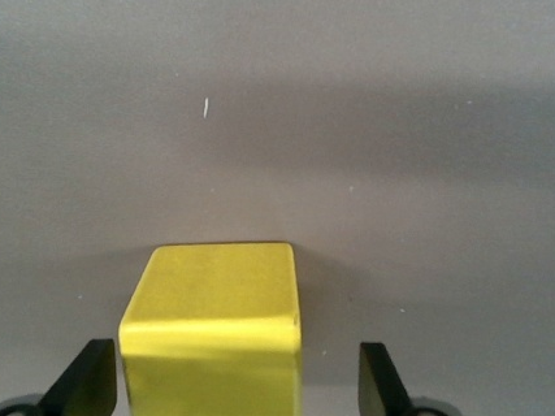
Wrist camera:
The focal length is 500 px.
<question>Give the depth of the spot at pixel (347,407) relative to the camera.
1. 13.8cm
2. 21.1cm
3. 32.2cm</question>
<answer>2.</answer>
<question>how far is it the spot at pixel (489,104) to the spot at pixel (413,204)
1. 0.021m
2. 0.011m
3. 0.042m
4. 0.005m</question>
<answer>3.</answer>
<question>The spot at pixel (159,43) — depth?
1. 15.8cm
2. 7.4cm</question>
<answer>1.</answer>
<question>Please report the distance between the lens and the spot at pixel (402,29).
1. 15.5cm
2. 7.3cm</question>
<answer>1.</answer>
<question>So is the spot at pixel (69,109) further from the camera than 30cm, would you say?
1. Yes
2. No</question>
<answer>2.</answer>
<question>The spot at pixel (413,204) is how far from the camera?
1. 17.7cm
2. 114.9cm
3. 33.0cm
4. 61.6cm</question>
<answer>1.</answer>
